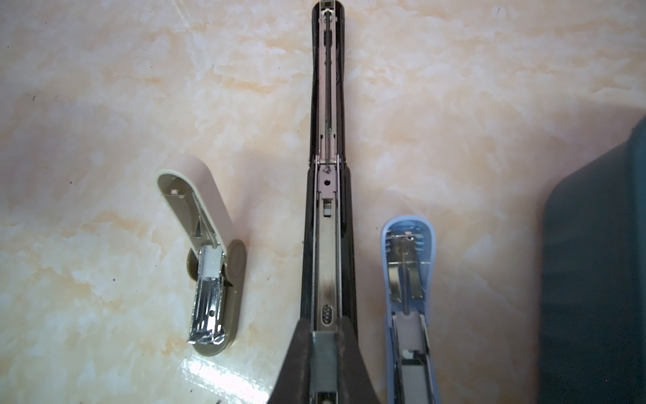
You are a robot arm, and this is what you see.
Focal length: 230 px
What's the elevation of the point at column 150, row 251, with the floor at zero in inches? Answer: 0.0 inches
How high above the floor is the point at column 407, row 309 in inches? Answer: 0.7 inches
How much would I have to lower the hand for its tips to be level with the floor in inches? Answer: 2.1 inches
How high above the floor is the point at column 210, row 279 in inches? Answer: 0.7 inches
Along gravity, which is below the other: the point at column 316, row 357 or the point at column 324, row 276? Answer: The point at column 324, row 276
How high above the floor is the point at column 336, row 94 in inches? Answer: 1.0 inches
